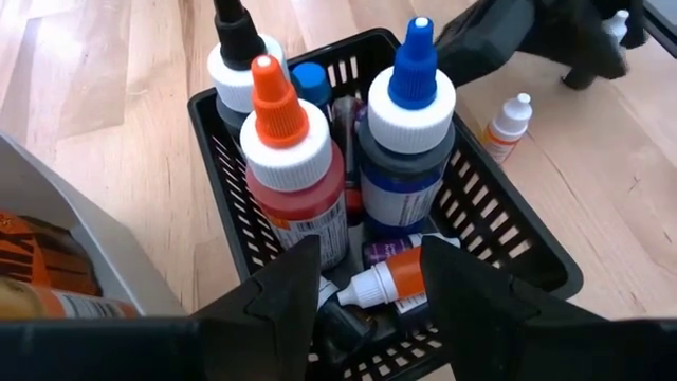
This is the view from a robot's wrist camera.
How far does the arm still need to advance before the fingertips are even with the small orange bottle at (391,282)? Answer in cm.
2.7 centimeters
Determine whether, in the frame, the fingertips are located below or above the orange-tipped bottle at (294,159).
Below
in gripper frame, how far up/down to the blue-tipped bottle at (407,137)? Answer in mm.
36 millimeters up
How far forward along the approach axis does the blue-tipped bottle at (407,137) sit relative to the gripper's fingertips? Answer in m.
0.007 meters
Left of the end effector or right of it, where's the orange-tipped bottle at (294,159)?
Left
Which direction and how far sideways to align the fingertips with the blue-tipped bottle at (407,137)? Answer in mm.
10 millimeters to the right
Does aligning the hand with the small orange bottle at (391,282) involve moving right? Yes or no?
Yes
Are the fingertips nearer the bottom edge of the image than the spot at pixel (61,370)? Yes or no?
No
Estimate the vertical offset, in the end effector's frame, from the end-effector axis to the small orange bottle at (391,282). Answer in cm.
3.0 centimeters down
